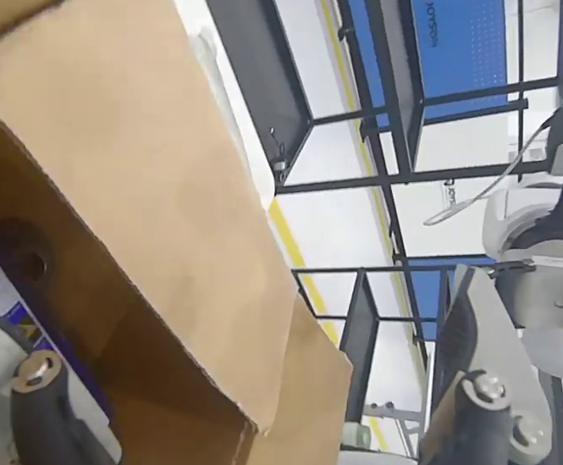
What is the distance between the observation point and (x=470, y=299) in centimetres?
11.5

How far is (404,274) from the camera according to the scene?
3980 mm

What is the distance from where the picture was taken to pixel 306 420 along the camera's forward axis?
0.288 metres

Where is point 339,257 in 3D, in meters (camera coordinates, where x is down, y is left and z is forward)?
(0.166, -0.386, 2.746)

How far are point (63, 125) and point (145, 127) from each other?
1.55 inches

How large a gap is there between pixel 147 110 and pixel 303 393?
0.226 m

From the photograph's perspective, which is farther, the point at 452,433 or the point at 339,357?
the point at 339,357

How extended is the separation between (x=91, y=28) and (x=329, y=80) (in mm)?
2748

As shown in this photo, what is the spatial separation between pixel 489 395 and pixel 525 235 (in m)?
0.292

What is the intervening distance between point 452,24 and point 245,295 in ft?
9.549

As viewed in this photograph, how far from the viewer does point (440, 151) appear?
3.295 meters

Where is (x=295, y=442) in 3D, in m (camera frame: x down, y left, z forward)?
(0.144, -0.009, 0.270)

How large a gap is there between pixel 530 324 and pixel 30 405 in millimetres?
293

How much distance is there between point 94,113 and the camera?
0.440 ft

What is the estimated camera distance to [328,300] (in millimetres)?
2550

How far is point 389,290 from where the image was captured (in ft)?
12.289

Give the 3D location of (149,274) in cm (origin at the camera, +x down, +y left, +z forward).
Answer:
(1.6, 5.1, 15.4)

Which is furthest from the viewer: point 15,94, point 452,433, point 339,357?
point 339,357

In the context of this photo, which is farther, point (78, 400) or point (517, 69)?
point (517, 69)

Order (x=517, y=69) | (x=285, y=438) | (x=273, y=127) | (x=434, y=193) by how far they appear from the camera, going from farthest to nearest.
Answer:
1. (x=434, y=193)
2. (x=517, y=69)
3. (x=273, y=127)
4. (x=285, y=438)

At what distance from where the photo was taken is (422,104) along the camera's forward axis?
1.142m

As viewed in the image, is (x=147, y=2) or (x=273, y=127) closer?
(x=147, y=2)

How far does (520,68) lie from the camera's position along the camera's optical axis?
2.664m
